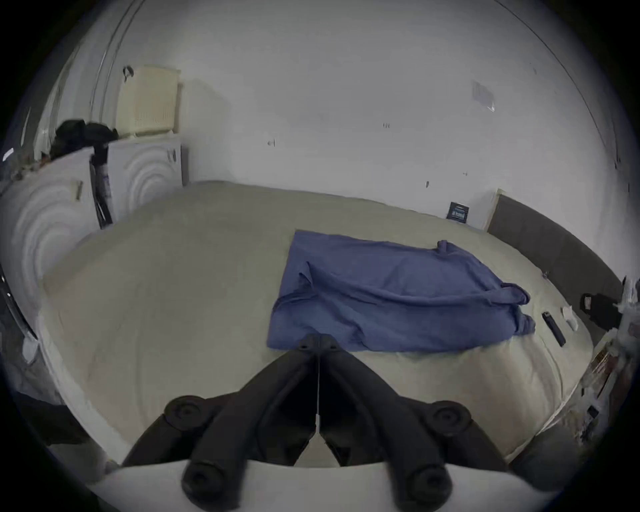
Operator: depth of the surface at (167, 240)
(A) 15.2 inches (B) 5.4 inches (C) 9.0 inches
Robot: A
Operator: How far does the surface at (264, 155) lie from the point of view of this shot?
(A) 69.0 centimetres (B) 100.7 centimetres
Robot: B
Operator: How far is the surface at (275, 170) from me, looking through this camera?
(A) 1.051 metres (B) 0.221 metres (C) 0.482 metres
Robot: A
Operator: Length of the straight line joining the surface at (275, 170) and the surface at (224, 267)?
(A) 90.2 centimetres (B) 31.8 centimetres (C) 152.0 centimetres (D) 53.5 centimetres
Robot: A
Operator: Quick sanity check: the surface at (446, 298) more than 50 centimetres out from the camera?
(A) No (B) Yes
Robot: A
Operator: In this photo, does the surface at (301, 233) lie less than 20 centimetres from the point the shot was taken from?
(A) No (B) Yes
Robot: A
